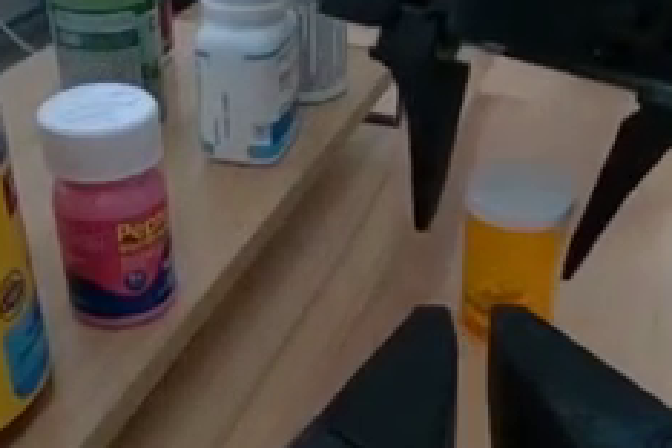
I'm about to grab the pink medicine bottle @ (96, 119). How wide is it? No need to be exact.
The real width of the pink medicine bottle @ (96, 119) is roughly 0.03 meters.
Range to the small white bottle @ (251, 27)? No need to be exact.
Along the camera's viewing axis, the small white bottle @ (251, 27) is 0.40 meters out.
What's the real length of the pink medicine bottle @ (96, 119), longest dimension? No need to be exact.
The longest measurement of the pink medicine bottle @ (96, 119) is around 0.08 meters.
